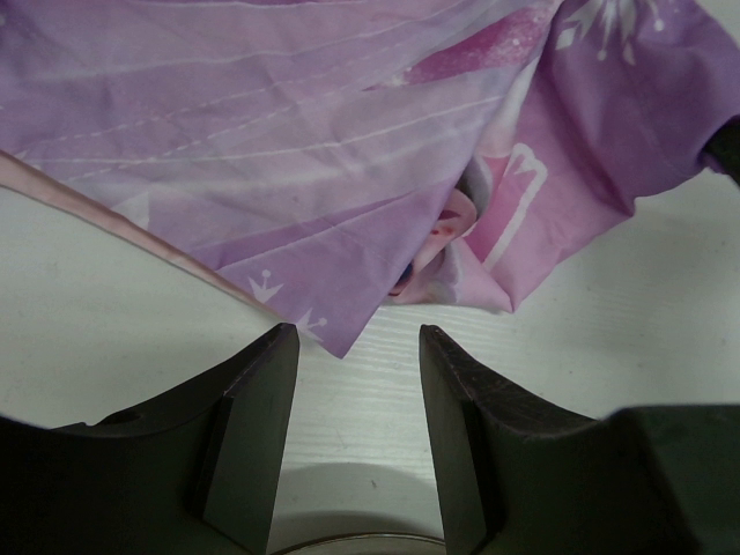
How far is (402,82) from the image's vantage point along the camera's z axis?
207mm

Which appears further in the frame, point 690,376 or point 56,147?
point 690,376

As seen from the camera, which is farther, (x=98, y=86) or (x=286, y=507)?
(x=286, y=507)

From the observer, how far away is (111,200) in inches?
7.23

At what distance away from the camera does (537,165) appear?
8.97 inches

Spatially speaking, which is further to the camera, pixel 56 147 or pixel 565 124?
pixel 565 124

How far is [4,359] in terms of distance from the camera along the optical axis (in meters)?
0.177

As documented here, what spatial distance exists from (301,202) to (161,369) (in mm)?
94

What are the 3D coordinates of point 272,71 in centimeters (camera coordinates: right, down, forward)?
(-4.4, -9.2, 19.5)

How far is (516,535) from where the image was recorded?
6.1 centimetres

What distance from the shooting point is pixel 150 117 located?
0.185 m

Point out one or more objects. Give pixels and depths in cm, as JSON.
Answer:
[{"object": "mat", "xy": [337, 174], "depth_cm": 20.3}]

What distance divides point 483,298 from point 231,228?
0.402 feet

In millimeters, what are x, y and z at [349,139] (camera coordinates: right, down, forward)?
(-11, -65, 204)

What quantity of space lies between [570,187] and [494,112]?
0.059 m

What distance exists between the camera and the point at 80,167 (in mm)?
180

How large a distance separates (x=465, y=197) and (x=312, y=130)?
7.5cm

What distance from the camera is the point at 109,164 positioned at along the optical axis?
0.599ft
